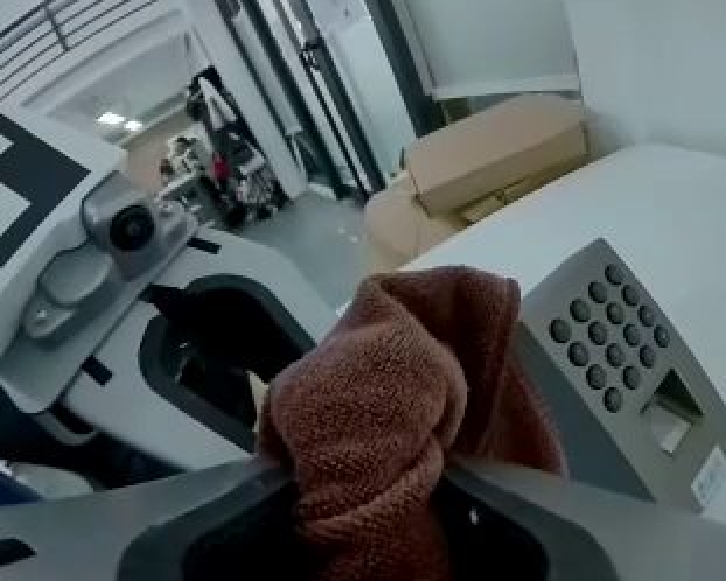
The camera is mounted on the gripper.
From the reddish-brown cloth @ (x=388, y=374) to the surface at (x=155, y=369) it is 9.3cm.
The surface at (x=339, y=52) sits 161.9cm from the camera.
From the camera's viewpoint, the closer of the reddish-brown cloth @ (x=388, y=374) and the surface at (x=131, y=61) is the reddish-brown cloth @ (x=388, y=374).
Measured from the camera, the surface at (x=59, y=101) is 329.1cm away.
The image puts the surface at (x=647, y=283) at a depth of 25.3cm.
